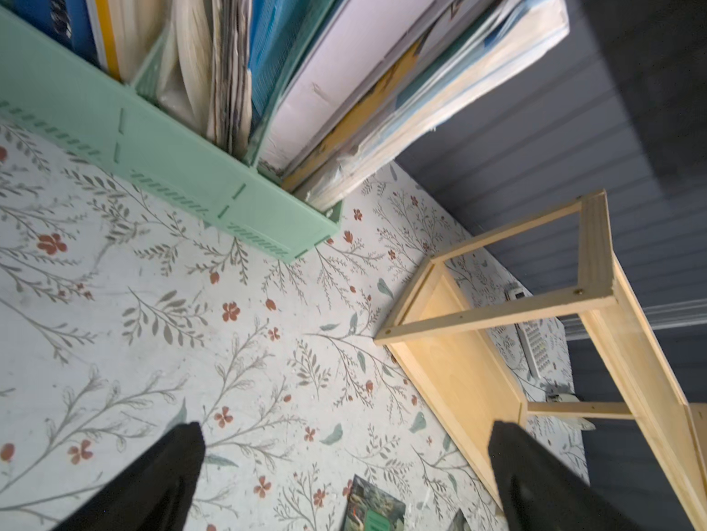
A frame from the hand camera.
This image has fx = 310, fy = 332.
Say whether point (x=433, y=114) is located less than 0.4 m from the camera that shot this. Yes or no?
yes
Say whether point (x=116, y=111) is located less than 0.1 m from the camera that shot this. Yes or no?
no
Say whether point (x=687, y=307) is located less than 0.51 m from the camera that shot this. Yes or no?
no
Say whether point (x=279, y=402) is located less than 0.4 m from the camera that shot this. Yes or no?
yes
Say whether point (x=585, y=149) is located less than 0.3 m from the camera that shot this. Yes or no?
no
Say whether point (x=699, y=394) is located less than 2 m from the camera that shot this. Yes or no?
yes
